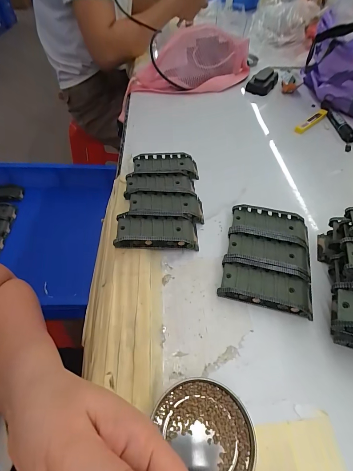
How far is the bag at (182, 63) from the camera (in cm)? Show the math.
Opposite edges: (127, 85), (248, 46)
Physical span ≈ 28.3 cm
Span in pixels = √((248 − 127)² + (85 − 46)²) = 127 px
Focal length ≈ 260 px
Depth = focal length × physical span / span in pixels = 260 × 28.3 / 127 = 57.9 cm
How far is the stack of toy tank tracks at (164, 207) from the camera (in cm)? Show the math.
Opposite edges: (158, 153), (159, 249)
Physical span ≈ 13.0 cm
Span in pixels = √((159 − 158)² + (249 − 153)²) = 96 px
Depth = focal length × physical span / span in pixels = 260 × 13.0 / 96 = 35.2 cm
